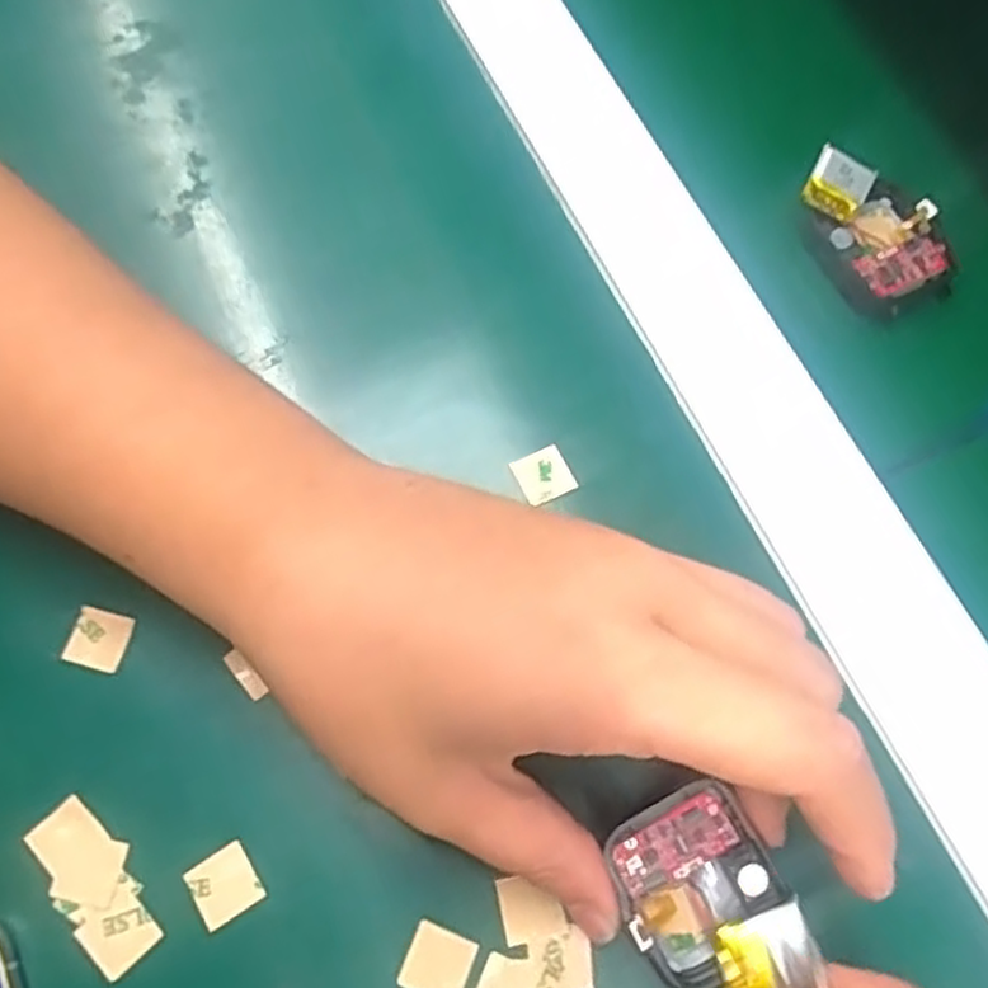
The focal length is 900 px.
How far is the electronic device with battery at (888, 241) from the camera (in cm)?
29.0
